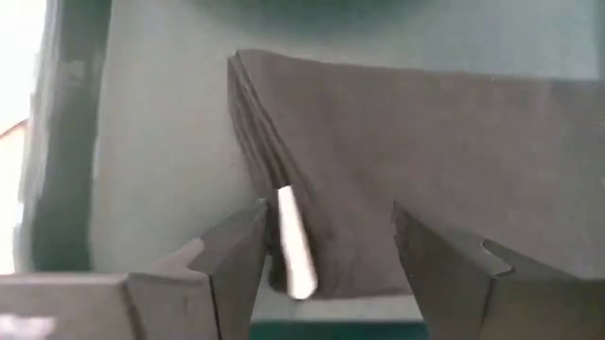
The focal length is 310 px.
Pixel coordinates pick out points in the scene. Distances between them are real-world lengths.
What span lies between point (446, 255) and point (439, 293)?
0.011 m

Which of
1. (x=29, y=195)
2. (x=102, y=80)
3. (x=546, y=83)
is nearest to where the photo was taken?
(x=29, y=195)

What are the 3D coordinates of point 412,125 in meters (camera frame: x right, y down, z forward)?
(0.060, -0.024, 0.167)

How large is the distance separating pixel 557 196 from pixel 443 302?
0.475 ft

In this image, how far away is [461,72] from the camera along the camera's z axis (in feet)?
0.576

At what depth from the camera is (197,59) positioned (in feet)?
0.538

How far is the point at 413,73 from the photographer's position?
17.2 cm

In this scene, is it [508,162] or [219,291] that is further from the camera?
[508,162]

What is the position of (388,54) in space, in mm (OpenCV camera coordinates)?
(50, -65, 174)

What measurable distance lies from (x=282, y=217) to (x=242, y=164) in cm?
3.6

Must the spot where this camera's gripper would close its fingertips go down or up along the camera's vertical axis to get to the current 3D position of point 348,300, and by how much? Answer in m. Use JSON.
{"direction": "down", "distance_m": 0.046}

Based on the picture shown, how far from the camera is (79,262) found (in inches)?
5.54

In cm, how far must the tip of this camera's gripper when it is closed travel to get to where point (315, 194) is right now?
4.3

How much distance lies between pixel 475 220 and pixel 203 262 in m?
0.151

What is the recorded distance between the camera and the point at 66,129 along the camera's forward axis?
142 millimetres

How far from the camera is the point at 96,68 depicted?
0.512ft

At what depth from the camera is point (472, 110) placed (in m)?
0.172

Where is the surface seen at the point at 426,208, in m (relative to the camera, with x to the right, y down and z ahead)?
(0.066, 0.021, 0.162)

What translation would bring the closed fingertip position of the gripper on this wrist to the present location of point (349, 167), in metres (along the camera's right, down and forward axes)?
(0.014, -0.019, 0.049)

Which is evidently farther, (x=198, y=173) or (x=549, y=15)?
(x=549, y=15)

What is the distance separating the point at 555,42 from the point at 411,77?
0.097 metres

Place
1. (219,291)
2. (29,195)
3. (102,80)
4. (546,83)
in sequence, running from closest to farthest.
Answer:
(219,291) < (29,195) < (102,80) < (546,83)

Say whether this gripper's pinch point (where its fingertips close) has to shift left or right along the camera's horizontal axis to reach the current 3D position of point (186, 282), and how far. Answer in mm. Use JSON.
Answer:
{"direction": "left", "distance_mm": 32}

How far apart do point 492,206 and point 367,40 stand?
0.377 feet

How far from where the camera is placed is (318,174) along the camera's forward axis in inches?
6.04

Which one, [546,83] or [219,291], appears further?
[546,83]

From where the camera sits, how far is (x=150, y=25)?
164 mm
